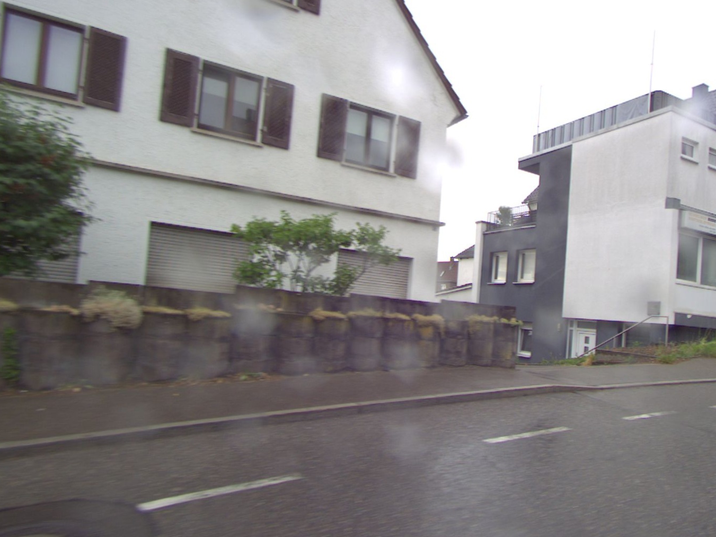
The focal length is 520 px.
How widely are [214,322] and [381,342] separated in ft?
8.33

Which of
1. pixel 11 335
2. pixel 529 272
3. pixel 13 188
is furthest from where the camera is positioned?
pixel 529 272

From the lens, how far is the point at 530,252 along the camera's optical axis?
24675mm

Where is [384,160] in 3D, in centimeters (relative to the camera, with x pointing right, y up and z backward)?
(61, 228, -1161)

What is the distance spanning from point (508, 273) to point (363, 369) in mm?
15067

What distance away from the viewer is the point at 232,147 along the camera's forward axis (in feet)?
34.5

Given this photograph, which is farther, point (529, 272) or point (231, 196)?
point (529, 272)

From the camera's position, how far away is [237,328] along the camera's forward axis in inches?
282

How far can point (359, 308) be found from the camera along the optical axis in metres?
8.00

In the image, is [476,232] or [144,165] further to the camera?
[476,232]

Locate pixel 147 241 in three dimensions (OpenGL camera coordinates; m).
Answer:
(-3.79, 0.46, -10.01)

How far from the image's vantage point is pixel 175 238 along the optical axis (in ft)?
33.4

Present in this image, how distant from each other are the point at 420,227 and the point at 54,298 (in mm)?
7583

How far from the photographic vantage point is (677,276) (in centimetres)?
1486

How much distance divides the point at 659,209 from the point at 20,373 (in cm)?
1580

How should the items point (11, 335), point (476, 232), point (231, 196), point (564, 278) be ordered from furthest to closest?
1. point (476, 232)
2. point (564, 278)
3. point (231, 196)
4. point (11, 335)

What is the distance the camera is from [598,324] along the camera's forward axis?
55.0ft

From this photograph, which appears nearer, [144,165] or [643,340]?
[144,165]

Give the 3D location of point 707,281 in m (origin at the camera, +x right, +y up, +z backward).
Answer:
(11.10, -0.39, -15.47)

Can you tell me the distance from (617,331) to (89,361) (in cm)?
1524

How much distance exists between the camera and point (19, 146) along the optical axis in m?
6.67

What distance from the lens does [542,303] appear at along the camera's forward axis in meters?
19.3

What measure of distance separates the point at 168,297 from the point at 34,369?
5.29ft
